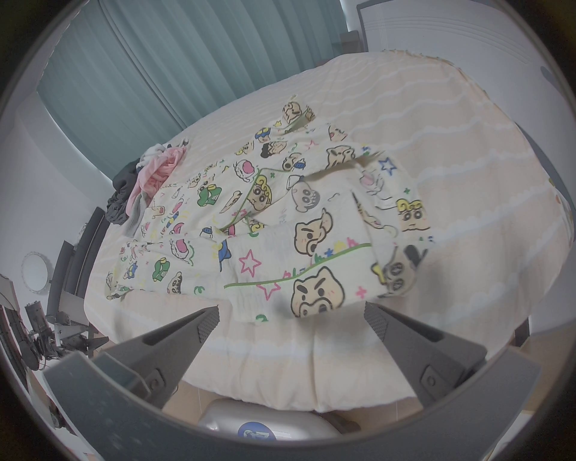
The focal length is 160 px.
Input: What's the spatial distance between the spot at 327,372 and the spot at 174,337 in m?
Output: 0.133 m
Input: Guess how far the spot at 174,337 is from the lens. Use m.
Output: 0.046 m
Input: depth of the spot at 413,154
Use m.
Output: 0.169 m
